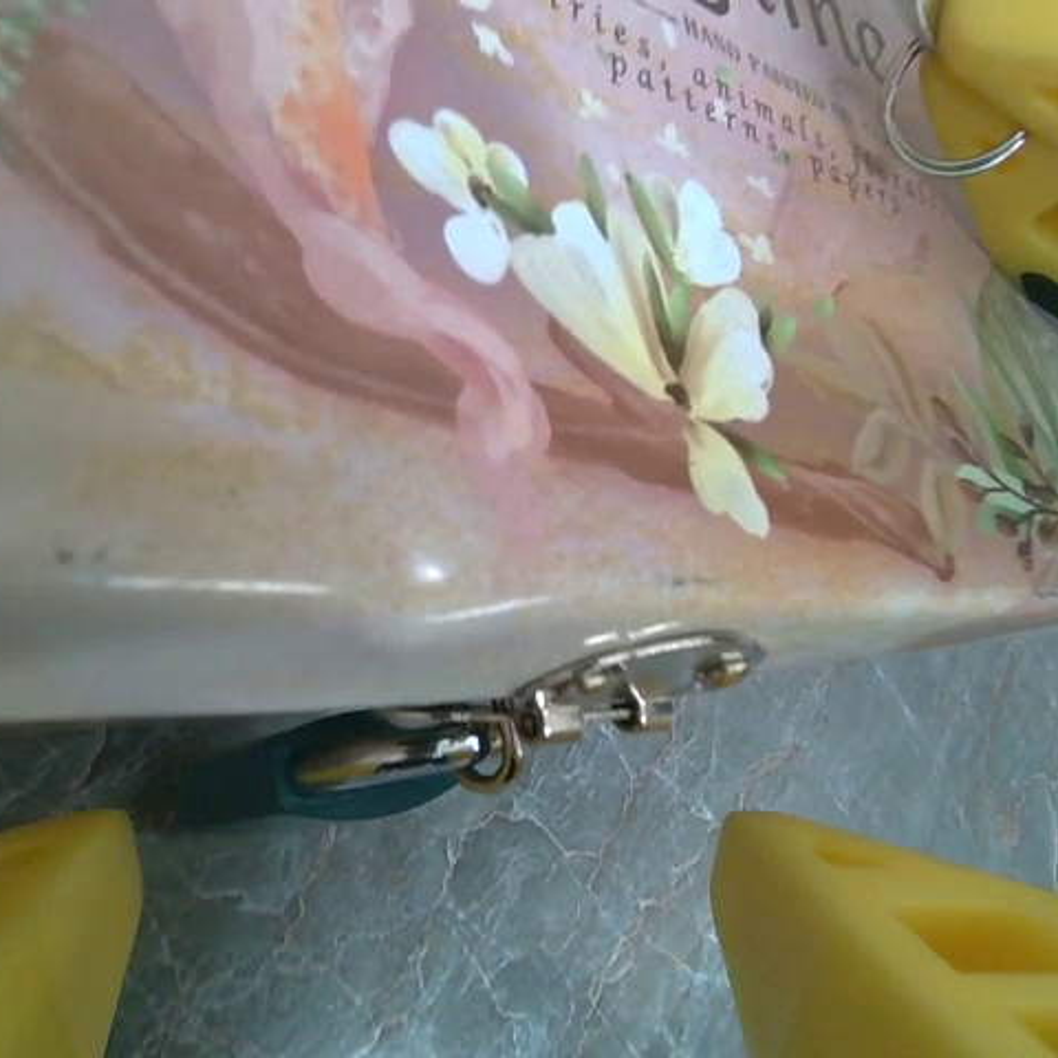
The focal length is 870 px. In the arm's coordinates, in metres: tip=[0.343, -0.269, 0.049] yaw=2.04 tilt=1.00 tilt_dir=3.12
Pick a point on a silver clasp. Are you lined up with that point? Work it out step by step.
Silver clasp: pixel (635, 682)
Going straight down, the gripper lands at: (273, 858)
Gap right in the image ≈ -0.004 m
Gap up in the image ≈ 0.012 m
Image right, in the arm's axes = (cos(yaw), sin(yaw)) = (cos(2.04), sin(2.04)) = (-0.452, 0.892)
Image up, in the arm's axes = (-sin(yaw), cos(yaw)) = (-0.892, -0.452)
Move = gap right × image right + gap up × image up = -0.004 × (-0.452, 0.892) + 0.012 × (-0.892, -0.452) = (-0.009, -0.009) m
New position = tip + move = (0.343, -0.269) + (-0.009, -0.009) = (0.334, -0.278) m
Length of the move = √((-0.009)² + (-0.009)²) = 0.013 m
Lined up (within 0.02 m)? 0.013 < 0.02, so yes
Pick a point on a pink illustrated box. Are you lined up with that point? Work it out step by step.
Pink illustrated box: pixel (274, 397)
Going straight down, the gripper lands at: (273, 858)
Gap right in the image ≈ -0.041 m
Gap up in the image ≈ 0.022 m
Image right, in the arm's axes = (cos(yaw), sin(yaw)) = (cos(2.04), sin(2.04)) = (-0.452, 0.892)
Image up, in the arm's axes = (-sin(yaw), cos(yaw)) = (-0.892, -0.452)
Move = gap right × image right + gap up × image up = -0.041 × (-0.452, 0.892) + 0.022 × (-0.892, -0.452) = (-0.001, -0.047) m
New position = tip + move = (0.343, -0.269) + (-0.001, -0.047) = (0.342, -0.316) m
Length of the move = √((-0.001)² + (-0.047)²) = 0.047 m
Lined up (within 0.02 m)? 0.047 ≥ 0.02, so no
